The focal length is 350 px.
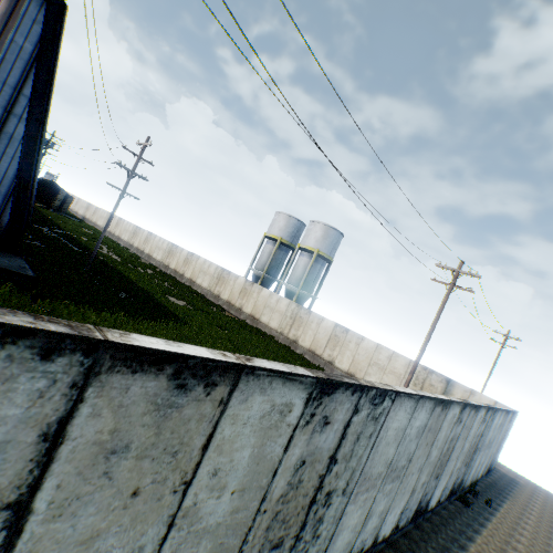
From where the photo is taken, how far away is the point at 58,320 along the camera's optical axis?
2.00m

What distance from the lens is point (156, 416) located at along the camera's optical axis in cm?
249

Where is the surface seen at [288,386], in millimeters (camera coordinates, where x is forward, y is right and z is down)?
(3523, 111, 1091)

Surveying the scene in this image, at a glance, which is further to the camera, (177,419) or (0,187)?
(0,187)

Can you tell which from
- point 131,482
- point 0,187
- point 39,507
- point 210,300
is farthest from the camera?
point 210,300

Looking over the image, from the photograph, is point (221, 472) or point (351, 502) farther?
point (351, 502)

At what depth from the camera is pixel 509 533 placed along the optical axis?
12865mm

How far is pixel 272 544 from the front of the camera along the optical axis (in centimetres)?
433

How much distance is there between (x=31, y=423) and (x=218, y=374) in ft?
4.11

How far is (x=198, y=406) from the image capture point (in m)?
2.75

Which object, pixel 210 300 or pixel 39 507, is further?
pixel 210 300

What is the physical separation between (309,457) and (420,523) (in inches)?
346

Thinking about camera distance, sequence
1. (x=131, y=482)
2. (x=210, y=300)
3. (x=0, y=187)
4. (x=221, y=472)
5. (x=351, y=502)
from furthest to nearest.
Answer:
(x=210, y=300) → (x=0, y=187) → (x=351, y=502) → (x=221, y=472) → (x=131, y=482)

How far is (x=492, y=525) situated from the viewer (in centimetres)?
1285

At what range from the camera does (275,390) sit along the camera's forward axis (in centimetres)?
340

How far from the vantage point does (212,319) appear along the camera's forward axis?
26.4 m

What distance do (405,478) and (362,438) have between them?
3.35m

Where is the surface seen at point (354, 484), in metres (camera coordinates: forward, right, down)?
(5.65, 1.22, 3.28)

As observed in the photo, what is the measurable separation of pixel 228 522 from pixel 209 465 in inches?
37.3

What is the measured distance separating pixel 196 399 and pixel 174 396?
0.72ft

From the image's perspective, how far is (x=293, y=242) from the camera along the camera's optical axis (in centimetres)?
4268

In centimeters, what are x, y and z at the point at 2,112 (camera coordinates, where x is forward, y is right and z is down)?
(1449, -1155, -692)

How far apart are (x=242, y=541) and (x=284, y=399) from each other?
170 cm
